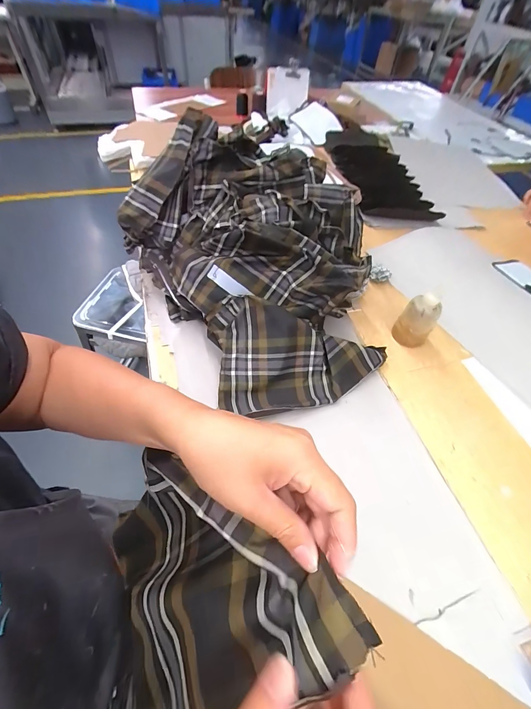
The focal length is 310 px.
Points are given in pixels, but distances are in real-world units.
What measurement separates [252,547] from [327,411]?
1.146ft

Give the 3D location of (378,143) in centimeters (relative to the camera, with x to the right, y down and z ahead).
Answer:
(41.6, -78.0, 116.1)

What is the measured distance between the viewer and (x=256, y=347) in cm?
52.4

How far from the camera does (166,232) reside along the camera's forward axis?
612 millimetres

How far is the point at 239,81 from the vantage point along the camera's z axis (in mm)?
1466

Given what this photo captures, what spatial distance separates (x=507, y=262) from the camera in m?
0.789

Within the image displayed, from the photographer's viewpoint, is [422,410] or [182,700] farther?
[422,410]

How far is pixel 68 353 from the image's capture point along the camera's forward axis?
0.304 meters

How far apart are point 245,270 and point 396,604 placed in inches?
19.87

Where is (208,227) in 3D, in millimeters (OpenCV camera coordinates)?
(-103, -227, 564)

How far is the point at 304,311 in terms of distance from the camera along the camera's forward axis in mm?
562

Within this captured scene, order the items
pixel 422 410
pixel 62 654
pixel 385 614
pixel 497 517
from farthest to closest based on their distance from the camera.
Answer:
pixel 422 410
pixel 497 517
pixel 385 614
pixel 62 654

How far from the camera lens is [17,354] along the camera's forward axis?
0.820 feet

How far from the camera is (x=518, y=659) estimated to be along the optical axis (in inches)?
13.97

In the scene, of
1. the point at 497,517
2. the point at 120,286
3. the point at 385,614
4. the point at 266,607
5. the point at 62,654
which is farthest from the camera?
the point at 120,286

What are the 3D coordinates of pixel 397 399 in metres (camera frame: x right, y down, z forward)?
(0.234, 0.081, 0.560)

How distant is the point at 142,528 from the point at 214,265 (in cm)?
39.0

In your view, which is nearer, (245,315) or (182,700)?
(182,700)

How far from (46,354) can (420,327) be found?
22.82 inches

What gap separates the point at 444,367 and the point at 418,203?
0.562 metres

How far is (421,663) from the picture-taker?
0.346m

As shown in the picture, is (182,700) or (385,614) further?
(385,614)

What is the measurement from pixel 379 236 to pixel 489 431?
602mm
